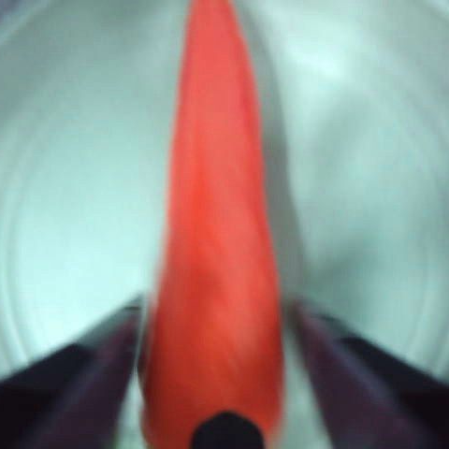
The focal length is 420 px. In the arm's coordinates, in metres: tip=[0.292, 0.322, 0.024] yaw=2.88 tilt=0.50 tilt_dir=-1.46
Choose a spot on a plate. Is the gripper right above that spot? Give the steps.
Plate: at (26, 187)
Where the gripper would land: (220, 304)
Offset right in the image ~ -0.078 m
Offset up in the image ~ 0.041 m
Image right, in the arm's axes = (cos(yaw), sin(yaw)) = (cos(2.88), sin(2.88)) = (-0.966, 0.259)
Image up, in the arm's axes = (-sin(yaw), cos(yaw)) = (-0.259, -0.966)
Move = offset right * image right + offset up * image up = -0.078 * (-0.966, 0.259) + 0.041 * (-0.259, -0.966) = (0.065, -0.060) m
Target = tip + move = (0.292, 0.322) + (0.065, -0.060) = (0.357, 0.262) m
Length of the move = sqrt(0.065**2 + (-0.060)**2) = 0.088 m
Lined up (within 0.02 m)? 0.088 >= 0.02, so no
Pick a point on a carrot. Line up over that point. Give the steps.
Carrot: at (213, 233)
Where the gripper would land: (220, 304)
Offset right in the image ~ 0.003 m
Offset up in the image ~ 0.020 m
Image right, in the arm's axes = (cos(yaw), sin(yaw)) = (cos(2.88), sin(2.88)) = (-0.966, 0.259)
Image up, in the arm's axes = (-sin(yaw), cos(yaw)) = (-0.259, -0.966)
Move = offset right * image right + offset up * image up = 0.003 * (-0.966, 0.259) + 0.020 * (-0.259, -0.966) = (-0.008, -0.019) m
Target = tip + move = (0.292, 0.322) + (-0.008, -0.019) = (0.284, 0.303) m
Length of the move = sqrt((-0.008)**2 + (-0.019)**2) = 0.021 m
Lined up before moving (within 0.02 m)? 0.021 >= 0.02, so no
